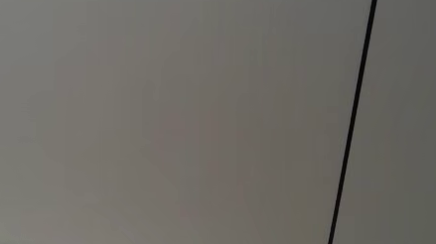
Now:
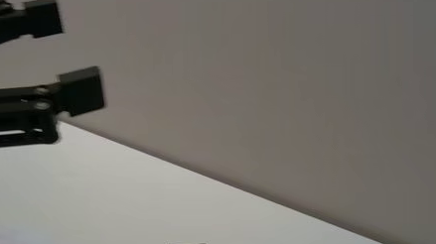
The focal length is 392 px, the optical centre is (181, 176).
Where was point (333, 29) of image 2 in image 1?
[110, 132]
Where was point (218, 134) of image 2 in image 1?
[40, 221]
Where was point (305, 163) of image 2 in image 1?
[111, 234]
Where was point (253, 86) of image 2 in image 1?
[61, 178]
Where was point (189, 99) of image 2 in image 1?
[10, 194]
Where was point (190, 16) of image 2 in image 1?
[1, 127]
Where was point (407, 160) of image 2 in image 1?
[179, 220]
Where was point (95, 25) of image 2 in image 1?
out of view
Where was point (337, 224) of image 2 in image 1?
out of view
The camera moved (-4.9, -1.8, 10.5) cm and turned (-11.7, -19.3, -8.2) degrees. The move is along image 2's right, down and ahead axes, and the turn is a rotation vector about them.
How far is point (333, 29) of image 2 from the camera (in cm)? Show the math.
Same point in image 1: (110, 132)
Lens distortion: small
Without the rotation = (110, 132) rotated by (11.7, 19.3, 8.2) degrees = (257, 47)
Parallax in x = 257 - 333 = -76 px
Pixels from centre = 257 - 181 = 76 px
Depth = (focal length * move right - pixels from centre * move ahead) / parallax = (392 * (-4.9) - 76 * 10.5) / (-76) = (-1920.8 - 798) / (-76) = -2718.8 / (-76) = 35.8 cm
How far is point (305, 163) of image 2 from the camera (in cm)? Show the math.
Same point in image 1: (111, 234)
Lens distortion: small
Without the rotation = (111, 234) rotated by (11.7, 19.3, 8.2) degrees = (243, 152)
Parallax in x = 243 - 305 = -62 px
Pixels from centre = 243 - 181 = 62 px
Depth = (focal length * move right - pixels from centre * move ahead) / parallax = (392 * (-4.9) - 62 * 10.5) / (-62) = (-1920.8 - 651) / (-62) = -2571.8 / (-62) = 41.5 cm
